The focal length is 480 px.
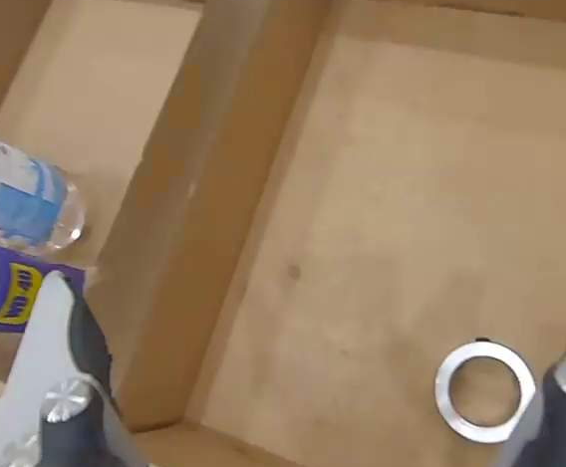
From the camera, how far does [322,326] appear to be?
0.906 feet

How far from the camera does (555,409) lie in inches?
2.87

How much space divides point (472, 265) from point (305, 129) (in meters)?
0.137

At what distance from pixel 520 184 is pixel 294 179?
0.135 meters

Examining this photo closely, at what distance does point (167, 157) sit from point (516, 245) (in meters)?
0.205

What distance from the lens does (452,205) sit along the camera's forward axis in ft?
0.887

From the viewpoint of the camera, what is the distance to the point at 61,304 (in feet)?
0.347

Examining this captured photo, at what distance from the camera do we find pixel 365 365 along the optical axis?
26.2 cm

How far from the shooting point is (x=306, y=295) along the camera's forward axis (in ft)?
0.932

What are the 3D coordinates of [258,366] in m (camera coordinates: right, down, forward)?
(-0.014, 0.079, 0.282)

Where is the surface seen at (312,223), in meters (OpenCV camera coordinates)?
(0.019, -0.006, 0.295)

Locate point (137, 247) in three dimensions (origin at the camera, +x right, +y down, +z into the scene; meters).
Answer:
(-0.085, 0.008, 0.286)

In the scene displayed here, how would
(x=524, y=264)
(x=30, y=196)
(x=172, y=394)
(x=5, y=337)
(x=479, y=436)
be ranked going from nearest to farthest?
1. (x=479, y=436)
2. (x=524, y=264)
3. (x=172, y=394)
4. (x=30, y=196)
5. (x=5, y=337)

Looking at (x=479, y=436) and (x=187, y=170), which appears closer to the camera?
(x=479, y=436)

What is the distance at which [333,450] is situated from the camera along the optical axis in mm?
256

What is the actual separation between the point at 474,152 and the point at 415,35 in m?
0.092

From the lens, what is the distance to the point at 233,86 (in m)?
0.263

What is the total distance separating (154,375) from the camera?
25.6cm

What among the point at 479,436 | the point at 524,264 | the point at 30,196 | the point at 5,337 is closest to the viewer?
the point at 479,436

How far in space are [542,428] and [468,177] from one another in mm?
219

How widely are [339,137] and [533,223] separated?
0.127m

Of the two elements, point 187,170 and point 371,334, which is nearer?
point 371,334

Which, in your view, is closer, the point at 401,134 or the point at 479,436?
the point at 479,436
